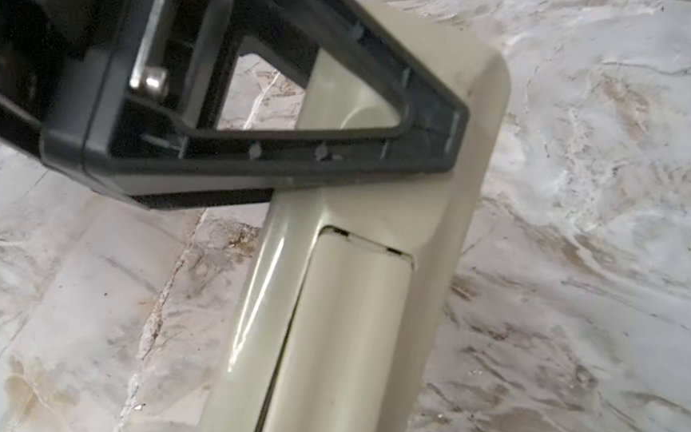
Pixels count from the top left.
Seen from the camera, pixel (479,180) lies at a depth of 14 cm.
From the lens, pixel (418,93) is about 13 cm away.
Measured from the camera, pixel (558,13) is 49 cm away.
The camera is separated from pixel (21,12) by 9 cm.
